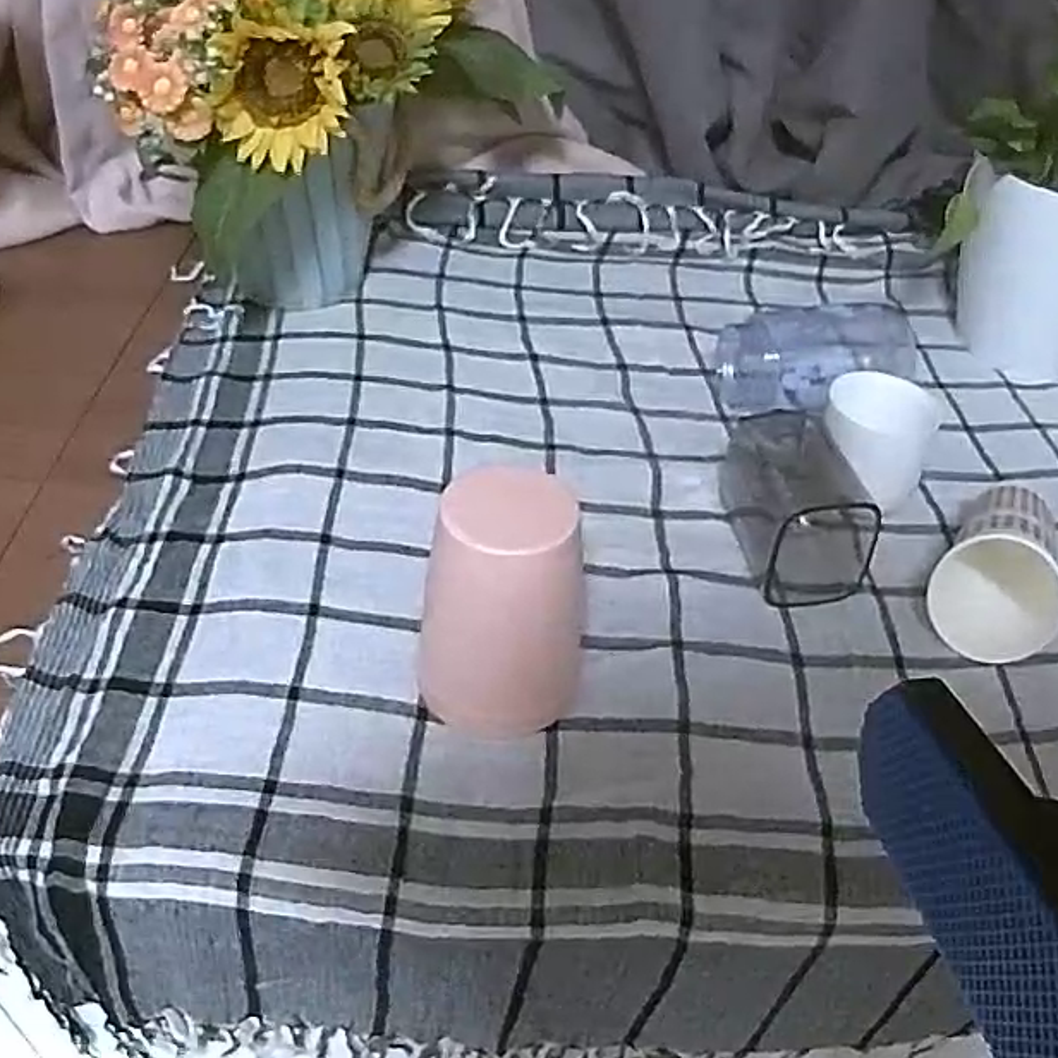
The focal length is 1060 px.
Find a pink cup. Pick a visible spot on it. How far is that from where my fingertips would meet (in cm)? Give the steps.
Where the fingertips would meet: pixel (423, 662), depth ≈ 13.1 cm
Pink cup: pixel (500, 605), depth ≈ 41.5 cm
Forward = object depth - fingertip depth = 41.5 - 13.1 = 28.4 cm
Right of the fingertips ≈ 3.0 cm
Down from the fingertips ≈ 5.2 cm
Straight-line distance = sqrt(forward^2 + right^2 + down^2) = sqrt(28.4^2 + 3.0^2 + 5.2^2) = 29.0 cm
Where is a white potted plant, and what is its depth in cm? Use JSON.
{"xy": [1053, 203], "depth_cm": 61.7}
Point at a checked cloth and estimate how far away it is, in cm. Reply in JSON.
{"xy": [232, 830], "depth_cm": 40.4}
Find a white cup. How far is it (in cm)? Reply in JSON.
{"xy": [881, 419], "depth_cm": 55.4}
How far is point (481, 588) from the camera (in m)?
0.41
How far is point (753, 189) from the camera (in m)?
0.85
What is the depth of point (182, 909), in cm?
38.2
